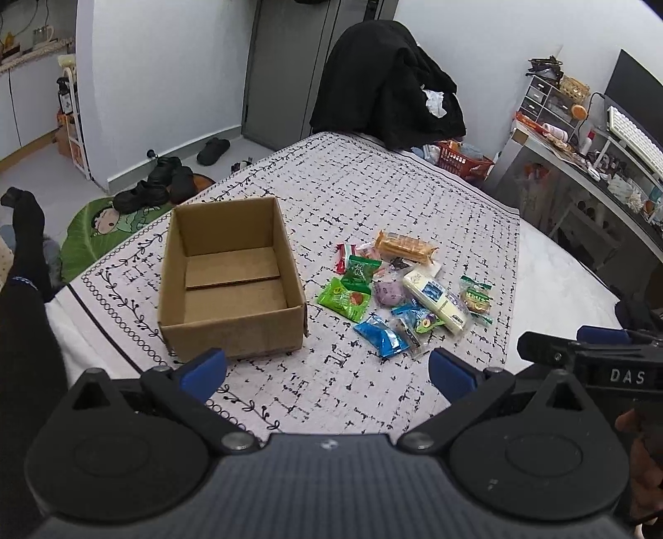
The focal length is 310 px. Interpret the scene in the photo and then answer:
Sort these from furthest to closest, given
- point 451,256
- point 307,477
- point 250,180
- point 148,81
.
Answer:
point 148,81, point 250,180, point 451,256, point 307,477

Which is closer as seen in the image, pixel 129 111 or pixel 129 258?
pixel 129 258

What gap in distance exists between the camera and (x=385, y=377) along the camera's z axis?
36.5 cm

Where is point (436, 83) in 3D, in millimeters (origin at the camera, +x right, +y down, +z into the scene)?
(362, -648, 836)

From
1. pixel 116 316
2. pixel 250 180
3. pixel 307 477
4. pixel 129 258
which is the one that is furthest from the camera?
pixel 250 180

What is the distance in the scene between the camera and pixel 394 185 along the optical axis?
27.29 inches

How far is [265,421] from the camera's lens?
0.310m

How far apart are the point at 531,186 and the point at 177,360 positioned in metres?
1.181

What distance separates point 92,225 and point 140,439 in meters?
1.386

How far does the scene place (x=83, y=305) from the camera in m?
0.346

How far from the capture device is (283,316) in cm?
30.3

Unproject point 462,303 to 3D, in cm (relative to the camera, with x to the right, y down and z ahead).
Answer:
(21.8, 4.3, 46.5)

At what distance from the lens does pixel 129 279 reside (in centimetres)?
39.8

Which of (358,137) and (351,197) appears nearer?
(351,197)

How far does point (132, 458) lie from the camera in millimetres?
46

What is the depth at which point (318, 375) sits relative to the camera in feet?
1.181

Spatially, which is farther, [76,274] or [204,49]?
[204,49]

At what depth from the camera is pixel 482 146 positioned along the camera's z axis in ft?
3.466

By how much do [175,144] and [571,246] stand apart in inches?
77.34

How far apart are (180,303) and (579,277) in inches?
35.67

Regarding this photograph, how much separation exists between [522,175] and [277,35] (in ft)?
4.468

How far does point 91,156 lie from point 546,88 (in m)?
1.938

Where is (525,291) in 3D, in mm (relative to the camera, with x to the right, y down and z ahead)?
(404, 29, 538)
